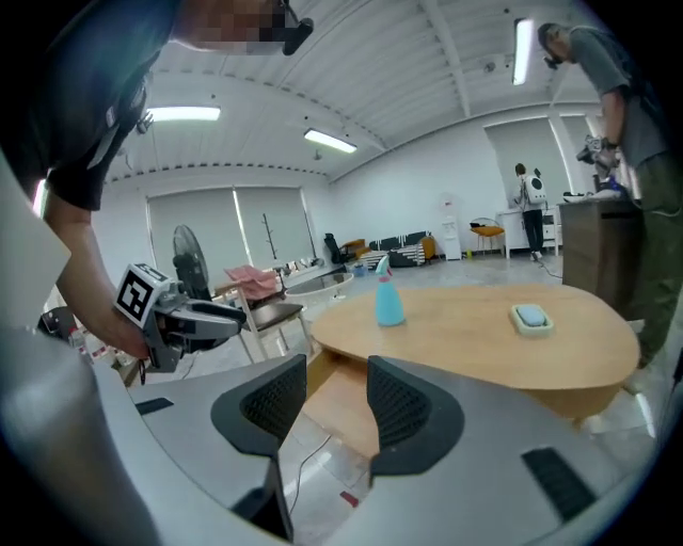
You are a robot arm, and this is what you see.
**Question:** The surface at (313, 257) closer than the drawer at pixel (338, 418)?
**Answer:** no

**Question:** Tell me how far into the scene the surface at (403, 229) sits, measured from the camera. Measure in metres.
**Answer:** around 3.485 metres

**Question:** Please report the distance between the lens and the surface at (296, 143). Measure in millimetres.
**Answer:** around 2472 millimetres

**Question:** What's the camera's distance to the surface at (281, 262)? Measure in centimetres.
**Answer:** around 292.0 centimetres

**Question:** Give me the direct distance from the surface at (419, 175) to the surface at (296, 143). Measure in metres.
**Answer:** around 2.562 metres

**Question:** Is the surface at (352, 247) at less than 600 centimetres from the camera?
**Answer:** yes

